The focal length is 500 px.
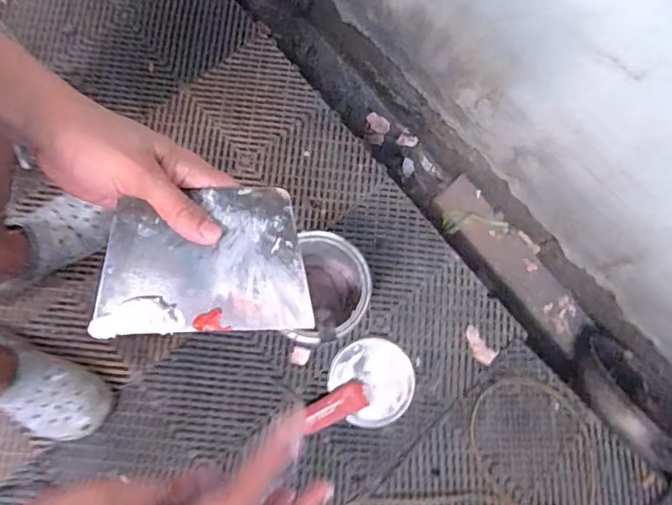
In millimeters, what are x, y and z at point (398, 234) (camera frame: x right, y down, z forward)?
(122, -35, 972)

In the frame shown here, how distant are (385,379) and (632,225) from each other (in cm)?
48.0

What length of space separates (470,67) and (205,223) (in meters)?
0.661

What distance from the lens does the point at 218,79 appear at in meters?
1.019

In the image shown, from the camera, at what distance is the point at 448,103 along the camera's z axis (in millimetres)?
982

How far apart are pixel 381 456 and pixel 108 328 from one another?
68.4 cm

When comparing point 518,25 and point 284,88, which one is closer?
point 518,25

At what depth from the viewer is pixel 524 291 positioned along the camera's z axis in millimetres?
1103

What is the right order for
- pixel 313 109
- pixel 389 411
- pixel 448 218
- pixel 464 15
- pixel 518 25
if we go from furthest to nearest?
pixel 448 218 > pixel 313 109 > pixel 389 411 > pixel 464 15 > pixel 518 25

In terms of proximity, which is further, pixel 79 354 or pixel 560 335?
pixel 560 335

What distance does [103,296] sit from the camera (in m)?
0.334

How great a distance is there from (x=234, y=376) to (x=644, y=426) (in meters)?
0.706

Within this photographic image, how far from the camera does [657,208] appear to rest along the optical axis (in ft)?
2.361

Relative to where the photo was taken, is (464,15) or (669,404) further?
(669,404)

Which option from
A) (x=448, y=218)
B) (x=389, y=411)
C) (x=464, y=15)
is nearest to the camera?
(x=464, y=15)

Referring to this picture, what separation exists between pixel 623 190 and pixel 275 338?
62.1 centimetres

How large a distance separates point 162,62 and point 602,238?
0.906 meters

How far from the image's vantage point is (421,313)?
3.077ft

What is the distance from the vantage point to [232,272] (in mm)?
346

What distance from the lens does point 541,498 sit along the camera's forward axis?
87.5 cm

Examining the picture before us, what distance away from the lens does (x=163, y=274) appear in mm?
342

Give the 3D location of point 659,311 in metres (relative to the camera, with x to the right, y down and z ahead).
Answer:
(0.581, 0.106, 0.902)

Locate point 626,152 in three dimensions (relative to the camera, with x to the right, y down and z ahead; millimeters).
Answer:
(400, -138, 689)
